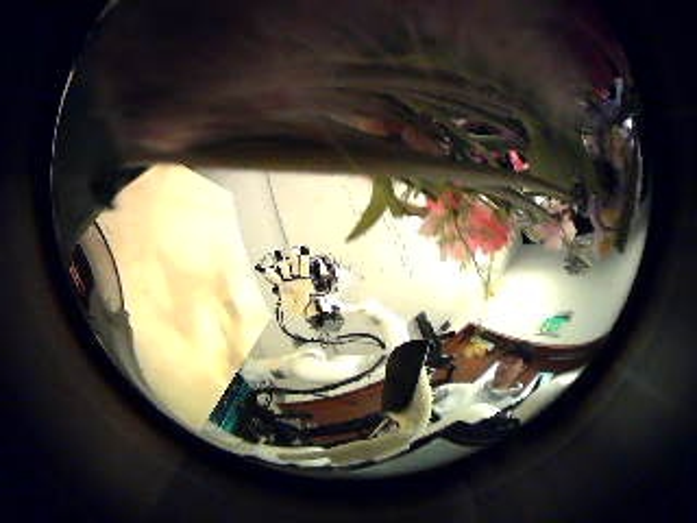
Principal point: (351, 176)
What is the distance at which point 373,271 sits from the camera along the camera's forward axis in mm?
1234

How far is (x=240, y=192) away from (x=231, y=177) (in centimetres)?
18.4

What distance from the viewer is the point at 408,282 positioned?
1234 mm

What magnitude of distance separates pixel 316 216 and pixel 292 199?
0.827 ft

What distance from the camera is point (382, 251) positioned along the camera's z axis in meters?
1.301

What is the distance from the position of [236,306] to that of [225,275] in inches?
5.35

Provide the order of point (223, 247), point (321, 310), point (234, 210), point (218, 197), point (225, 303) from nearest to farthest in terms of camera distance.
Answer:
point (321, 310), point (225, 303), point (223, 247), point (218, 197), point (234, 210)

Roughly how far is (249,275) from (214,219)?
35.9 centimetres

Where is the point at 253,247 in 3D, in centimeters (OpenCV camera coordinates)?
(-79.3, 57.4, 116.0)

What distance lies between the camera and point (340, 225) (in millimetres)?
1329

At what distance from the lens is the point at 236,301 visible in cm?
47.9

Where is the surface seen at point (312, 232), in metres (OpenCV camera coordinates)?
(-0.310, 0.445, 1.276)

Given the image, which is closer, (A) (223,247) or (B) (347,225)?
(A) (223,247)

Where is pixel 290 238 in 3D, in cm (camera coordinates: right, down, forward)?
(-48.2, 49.4, 123.1)

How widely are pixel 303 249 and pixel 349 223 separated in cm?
96.2

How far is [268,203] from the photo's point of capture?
51.31 inches

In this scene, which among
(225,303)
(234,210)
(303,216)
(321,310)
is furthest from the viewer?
(303,216)

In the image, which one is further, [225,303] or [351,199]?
[351,199]

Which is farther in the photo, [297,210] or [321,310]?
[297,210]

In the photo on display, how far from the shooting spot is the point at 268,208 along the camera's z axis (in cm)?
129.1

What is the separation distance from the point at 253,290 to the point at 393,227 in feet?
3.746

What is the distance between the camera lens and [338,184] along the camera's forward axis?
144.9cm

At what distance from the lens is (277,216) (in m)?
1.277
